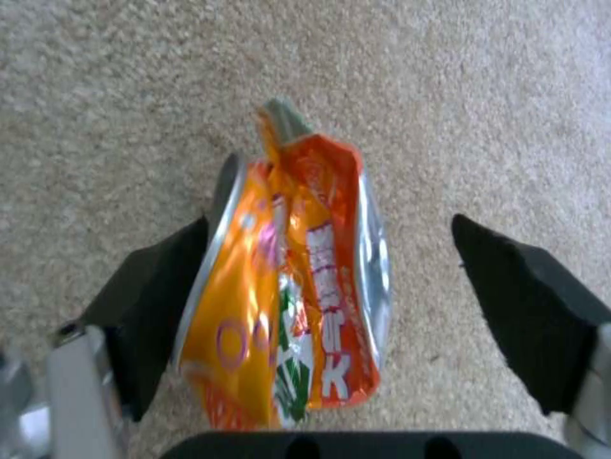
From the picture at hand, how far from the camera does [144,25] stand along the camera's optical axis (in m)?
0.128

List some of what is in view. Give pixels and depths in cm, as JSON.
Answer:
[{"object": "orange wrapper", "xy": [292, 287], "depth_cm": 10.0}]

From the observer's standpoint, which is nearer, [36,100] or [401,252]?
[36,100]

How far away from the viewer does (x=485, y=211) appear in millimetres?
212

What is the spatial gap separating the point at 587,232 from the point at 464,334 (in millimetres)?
182

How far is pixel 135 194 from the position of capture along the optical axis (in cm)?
11.8

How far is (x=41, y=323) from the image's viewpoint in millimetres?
100

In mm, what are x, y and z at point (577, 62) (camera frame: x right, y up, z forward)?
(280, 128, 316)

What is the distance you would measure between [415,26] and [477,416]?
0.190 metres

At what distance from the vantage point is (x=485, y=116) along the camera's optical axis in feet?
0.753

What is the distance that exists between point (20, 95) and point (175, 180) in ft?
0.175

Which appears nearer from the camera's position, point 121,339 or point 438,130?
point 121,339

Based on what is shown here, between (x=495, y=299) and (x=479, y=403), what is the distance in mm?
111

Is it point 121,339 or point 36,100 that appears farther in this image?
point 36,100

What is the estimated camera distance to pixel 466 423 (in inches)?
6.94

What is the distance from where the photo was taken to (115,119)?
0.118 meters

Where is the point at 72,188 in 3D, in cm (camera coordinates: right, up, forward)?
(-8.3, 1.0, 10.9)

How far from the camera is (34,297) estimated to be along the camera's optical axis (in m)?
0.100
